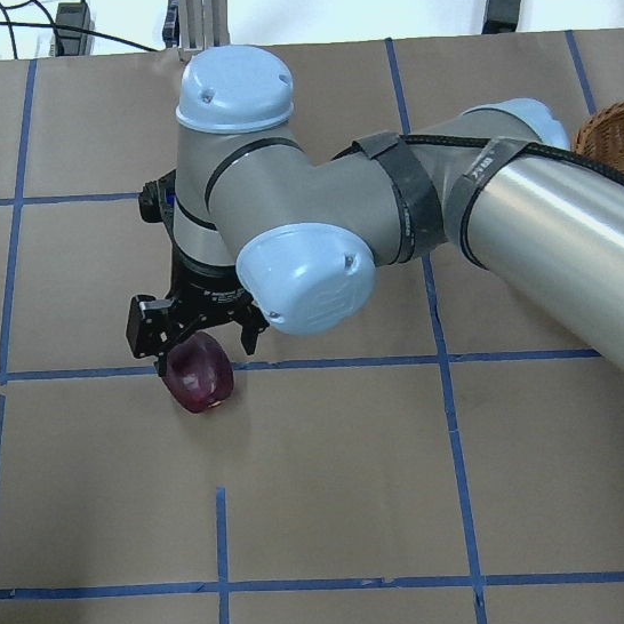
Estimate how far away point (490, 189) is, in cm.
45.7
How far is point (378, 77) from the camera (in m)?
1.040
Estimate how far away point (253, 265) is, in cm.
48.9
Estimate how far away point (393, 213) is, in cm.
48.8
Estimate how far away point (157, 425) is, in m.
0.861
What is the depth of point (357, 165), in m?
0.496
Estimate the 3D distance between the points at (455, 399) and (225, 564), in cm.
30.2
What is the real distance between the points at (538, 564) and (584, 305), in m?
0.460
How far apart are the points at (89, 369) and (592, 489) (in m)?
0.541
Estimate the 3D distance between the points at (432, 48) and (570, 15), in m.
0.279
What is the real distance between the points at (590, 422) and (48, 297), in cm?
61.2
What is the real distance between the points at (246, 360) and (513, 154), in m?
0.456
